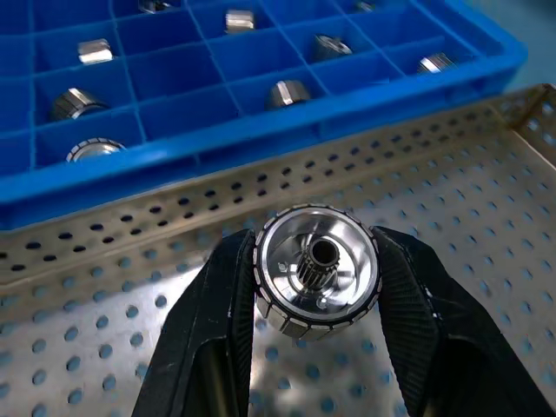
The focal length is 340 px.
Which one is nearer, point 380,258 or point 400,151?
point 380,258

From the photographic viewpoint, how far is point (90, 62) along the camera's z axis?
20.4 cm

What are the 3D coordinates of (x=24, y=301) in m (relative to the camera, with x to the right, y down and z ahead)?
(-0.121, 0.046, 0.164)

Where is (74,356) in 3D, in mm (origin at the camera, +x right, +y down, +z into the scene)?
(-90, 69, 154)

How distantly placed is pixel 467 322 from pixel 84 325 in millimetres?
164

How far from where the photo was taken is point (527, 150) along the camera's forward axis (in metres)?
0.237

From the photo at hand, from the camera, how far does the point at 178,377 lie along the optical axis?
0.053m

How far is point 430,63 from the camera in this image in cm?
23.6

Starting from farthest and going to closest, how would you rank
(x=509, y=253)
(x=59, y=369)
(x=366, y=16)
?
(x=366, y=16)
(x=509, y=253)
(x=59, y=369)

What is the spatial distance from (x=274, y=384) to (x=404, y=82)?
169mm

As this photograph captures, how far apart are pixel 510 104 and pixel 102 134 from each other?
25.6 cm

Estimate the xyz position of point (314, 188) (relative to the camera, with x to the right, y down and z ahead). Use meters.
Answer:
(0.025, -0.011, 0.206)

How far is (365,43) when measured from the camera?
250mm

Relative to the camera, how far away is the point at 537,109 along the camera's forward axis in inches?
9.14

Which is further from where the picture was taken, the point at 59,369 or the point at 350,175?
the point at 350,175

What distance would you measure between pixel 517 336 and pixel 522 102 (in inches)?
6.05

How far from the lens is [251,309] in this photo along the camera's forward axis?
8.2 centimetres

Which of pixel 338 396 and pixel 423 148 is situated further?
pixel 423 148

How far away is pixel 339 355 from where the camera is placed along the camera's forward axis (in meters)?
0.160

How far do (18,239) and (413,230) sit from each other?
20.1 centimetres

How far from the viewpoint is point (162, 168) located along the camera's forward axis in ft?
0.534

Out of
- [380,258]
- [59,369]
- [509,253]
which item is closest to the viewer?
[380,258]

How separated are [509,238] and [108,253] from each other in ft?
0.745
